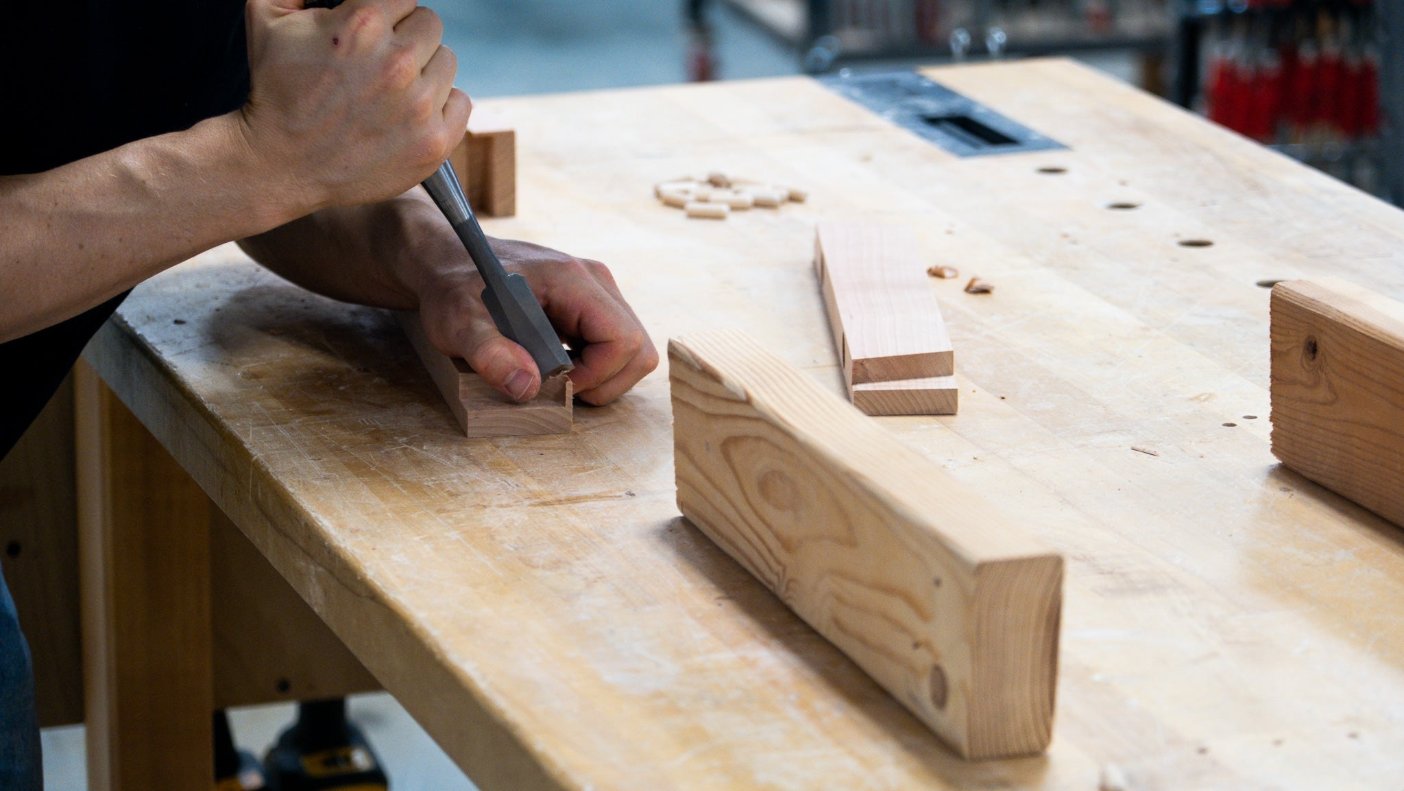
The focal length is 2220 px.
What's the range from the camera to the scrap wood block near (x=870, y=545)?
966 mm or so.
